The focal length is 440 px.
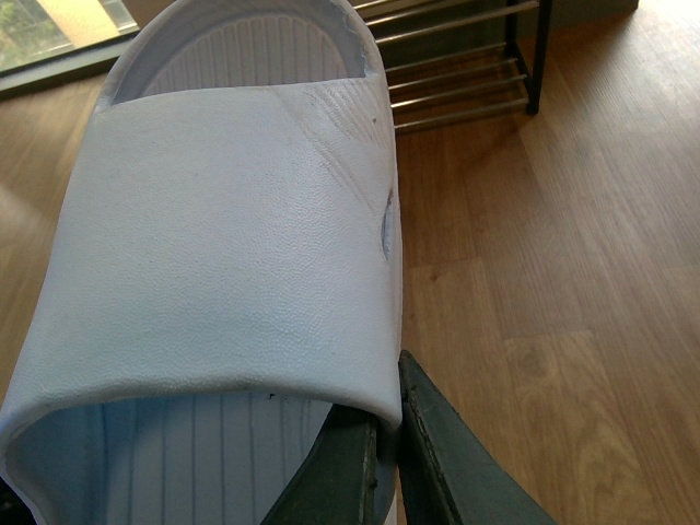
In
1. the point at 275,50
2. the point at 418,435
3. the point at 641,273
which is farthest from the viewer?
the point at 641,273

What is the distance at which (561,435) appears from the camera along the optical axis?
46.3 centimetres

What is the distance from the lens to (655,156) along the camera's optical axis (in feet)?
2.035

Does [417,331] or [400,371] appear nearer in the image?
[400,371]

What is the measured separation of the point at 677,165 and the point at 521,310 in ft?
1.039

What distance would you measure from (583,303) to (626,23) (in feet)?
2.070

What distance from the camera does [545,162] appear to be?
66.3 centimetres

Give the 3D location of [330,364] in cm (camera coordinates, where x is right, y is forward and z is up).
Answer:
(-0.3, 7.1, -1.6)

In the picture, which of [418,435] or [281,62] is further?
[281,62]

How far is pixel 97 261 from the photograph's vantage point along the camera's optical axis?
7.8 centimetres

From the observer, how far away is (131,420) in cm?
11.2

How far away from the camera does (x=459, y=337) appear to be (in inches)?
21.67

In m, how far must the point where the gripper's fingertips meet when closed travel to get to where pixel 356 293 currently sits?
0.029

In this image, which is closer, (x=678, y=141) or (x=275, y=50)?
(x=275, y=50)

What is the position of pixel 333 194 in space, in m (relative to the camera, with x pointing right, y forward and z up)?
(-0.003, 0.084, 0.014)

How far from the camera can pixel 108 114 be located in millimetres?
99

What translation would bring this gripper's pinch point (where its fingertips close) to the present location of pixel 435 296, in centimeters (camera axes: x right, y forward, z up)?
(10.8, 48.9, -1.7)

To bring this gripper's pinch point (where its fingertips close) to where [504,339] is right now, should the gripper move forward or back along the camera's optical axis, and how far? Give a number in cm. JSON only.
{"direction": "forward", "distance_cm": 43.4}

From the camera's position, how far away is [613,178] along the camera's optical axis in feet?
2.031

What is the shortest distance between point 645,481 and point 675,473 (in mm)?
29

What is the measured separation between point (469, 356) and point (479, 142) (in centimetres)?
37.4

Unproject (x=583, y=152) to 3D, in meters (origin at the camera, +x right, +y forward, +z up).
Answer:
(0.353, 0.655, 0.174)

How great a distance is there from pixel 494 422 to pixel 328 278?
47.3 centimetres

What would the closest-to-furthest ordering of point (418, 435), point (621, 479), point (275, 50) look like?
point (418, 435), point (275, 50), point (621, 479)

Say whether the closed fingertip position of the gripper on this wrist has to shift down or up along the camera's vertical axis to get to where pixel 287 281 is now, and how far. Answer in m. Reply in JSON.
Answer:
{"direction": "up", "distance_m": 0.020}

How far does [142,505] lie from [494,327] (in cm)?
49.6

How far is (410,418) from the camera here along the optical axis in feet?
0.241
